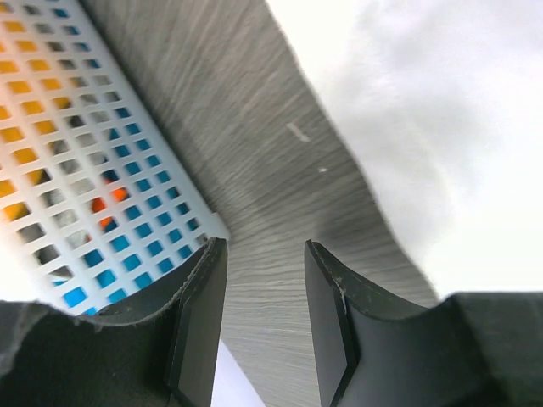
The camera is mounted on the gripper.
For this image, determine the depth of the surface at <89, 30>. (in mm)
190 mm.
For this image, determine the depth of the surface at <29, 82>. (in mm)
154 mm.
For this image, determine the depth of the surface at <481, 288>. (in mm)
109 mm.
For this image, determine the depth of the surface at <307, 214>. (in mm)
152 mm.
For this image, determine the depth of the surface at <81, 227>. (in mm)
146 mm.
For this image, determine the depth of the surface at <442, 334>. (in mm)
39 mm.
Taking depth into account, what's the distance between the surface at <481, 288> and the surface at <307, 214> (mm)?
73 mm.
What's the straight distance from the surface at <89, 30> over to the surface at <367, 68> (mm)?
172 mm.
